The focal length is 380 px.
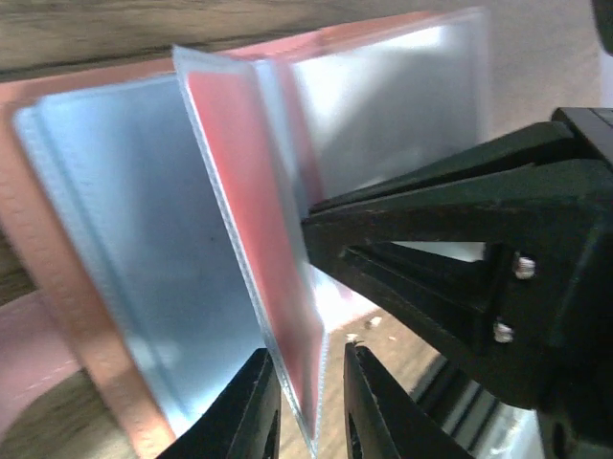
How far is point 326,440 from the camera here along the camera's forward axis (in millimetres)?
153

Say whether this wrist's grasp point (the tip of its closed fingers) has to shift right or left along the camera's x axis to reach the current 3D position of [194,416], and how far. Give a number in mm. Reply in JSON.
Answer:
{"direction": "left", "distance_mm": 35}

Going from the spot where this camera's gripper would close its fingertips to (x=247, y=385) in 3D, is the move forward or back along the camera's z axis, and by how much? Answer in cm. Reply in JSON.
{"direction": "back", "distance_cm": 2.4}

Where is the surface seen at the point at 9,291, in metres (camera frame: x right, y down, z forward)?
(-0.065, 0.013, 0.080)

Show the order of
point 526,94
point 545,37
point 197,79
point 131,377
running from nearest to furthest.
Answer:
point 197,79
point 131,377
point 526,94
point 545,37

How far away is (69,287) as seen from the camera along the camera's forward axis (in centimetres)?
8.8

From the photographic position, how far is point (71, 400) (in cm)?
8.9

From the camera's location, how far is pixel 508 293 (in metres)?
0.09

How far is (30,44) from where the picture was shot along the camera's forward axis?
8.0 centimetres

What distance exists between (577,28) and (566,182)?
0.42 m

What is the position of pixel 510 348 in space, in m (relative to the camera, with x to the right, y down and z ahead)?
(0.050, 0.029, 0.092)

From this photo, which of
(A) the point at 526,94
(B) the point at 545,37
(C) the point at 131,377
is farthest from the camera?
(B) the point at 545,37

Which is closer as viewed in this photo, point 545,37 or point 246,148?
point 246,148

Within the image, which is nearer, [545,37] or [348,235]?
[348,235]

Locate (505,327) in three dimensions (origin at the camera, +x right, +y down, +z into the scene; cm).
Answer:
(4.8, 2.4, 9.2)

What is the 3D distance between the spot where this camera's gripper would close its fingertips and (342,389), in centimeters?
7.1

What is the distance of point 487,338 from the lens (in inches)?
3.84

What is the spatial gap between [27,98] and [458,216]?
9.9 centimetres

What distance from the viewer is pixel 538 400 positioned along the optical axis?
3.71 inches

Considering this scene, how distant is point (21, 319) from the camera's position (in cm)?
8.2

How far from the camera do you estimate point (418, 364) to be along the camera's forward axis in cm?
20.0

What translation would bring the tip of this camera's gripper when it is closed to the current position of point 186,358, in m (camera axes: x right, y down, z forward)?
(-0.036, 0.001, 0.012)

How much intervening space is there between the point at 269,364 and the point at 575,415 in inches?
2.68

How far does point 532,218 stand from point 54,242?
0.10m

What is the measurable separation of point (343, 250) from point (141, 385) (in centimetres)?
6.8

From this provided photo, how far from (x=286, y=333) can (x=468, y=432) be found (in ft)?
0.68

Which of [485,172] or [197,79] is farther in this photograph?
[485,172]
